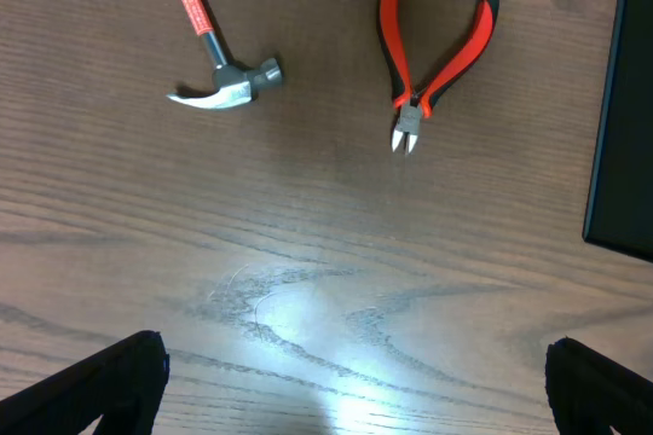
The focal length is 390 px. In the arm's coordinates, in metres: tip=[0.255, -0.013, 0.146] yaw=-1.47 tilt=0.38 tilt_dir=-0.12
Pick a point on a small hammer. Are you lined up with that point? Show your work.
Small hammer: pixel (240, 83)
Where the gripper would land: (337, 249)
Gap right in the picture ≈ -0.056 m
Gap up in the picture ≈ 0.098 m
Picture right, in the arm's axes = (cos(yaw), sin(yaw)) = (cos(-1.47), sin(-1.47)) = (0.101, -0.995)
Picture up, in the arm's axes = (-sin(yaw), cos(yaw)) = (0.995, 0.101)
Move = gap right · picture right + gap up · picture up = -0.056 · (0.101, -0.995) + 0.098 · (0.995, 0.101) = (0.092, 0.066) m
Target = tip + move = (0.255, -0.013) + (0.092, 0.066) = (0.347, 0.053) m
Distance to move = √(0.092² + 0.066²) = 0.113 m
Lined up (within 0.02 m)? 0.113 ≥ 0.02, so no
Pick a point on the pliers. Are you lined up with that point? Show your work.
Pliers: pixel (414, 103)
Where the gripper would land: (337, 249)
Gap right in the picture ≈ 0.046 m
Gap up in the picture ≈ 0.090 m
Picture right, in the arm's axes = (cos(yaw), sin(yaw)) = (cos(-1.47), sin(-1.47)) = (0.101, -0.995)
Picture up, in the arm's axes = (-sin(yaw), cos(yaw)) = (0.995, 0.101)
Move = gap right · picture right + gap up · picture up = 0.046 · (0.101, -0.995) + 0.090 · (0.995, 0.101) = (0.094, -0.037) m
Target = tip + move = (0.255, -0.013) + (0.094, -0.037) = (0.349, -0.050) m
Distance to move = √(0.094² + (-0.037)²) = 0.101 m
Lined up (within 0.02 m)? 0.101 ≥ 0.02, so no
